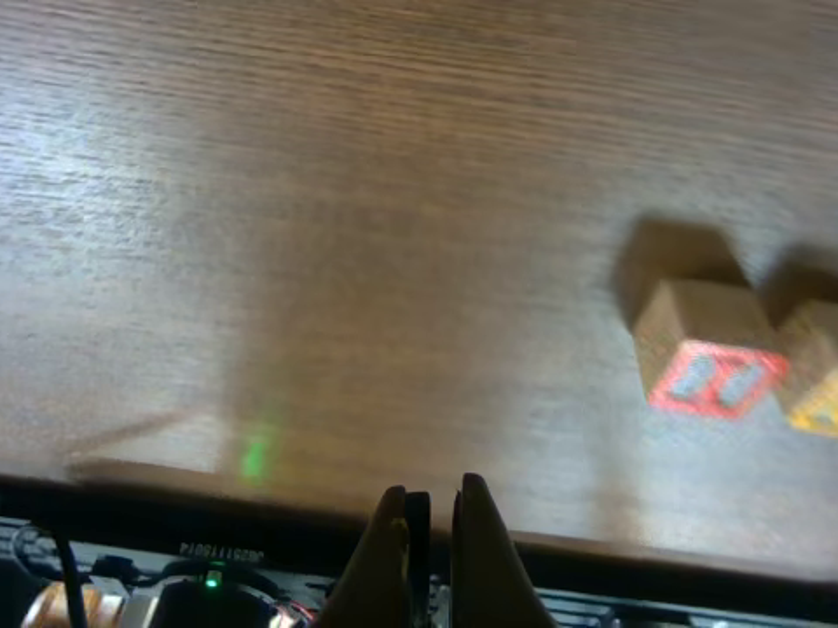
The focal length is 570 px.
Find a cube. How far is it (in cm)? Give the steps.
Pixel: (711, 360)
Edges: (634, 338), (784, 360)
Apparent size = √((784 − 634)² + (360 − 338)²) = 152 px
True size ≈ 4.4 cm
Depth = focal length × true size / apparent size = 570 × 4.4 / 152 = 16.5 cm
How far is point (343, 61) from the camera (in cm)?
14.0
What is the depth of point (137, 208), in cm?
17.7
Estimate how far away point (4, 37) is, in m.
0.143
